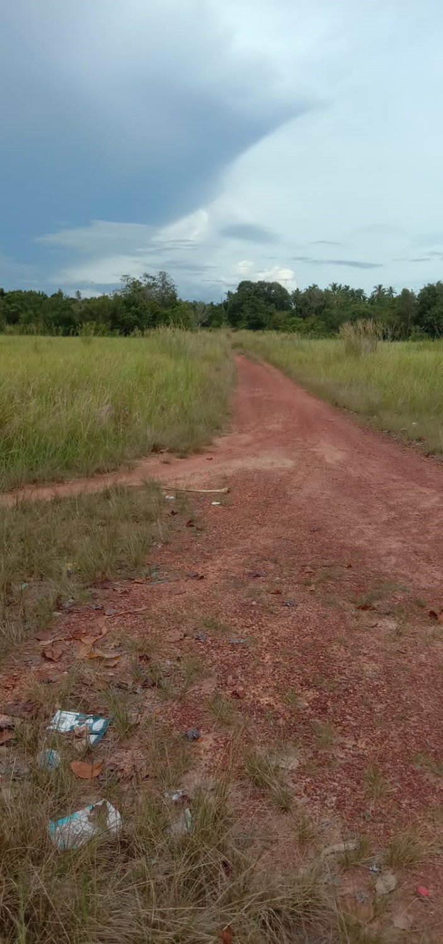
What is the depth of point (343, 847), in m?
1.759
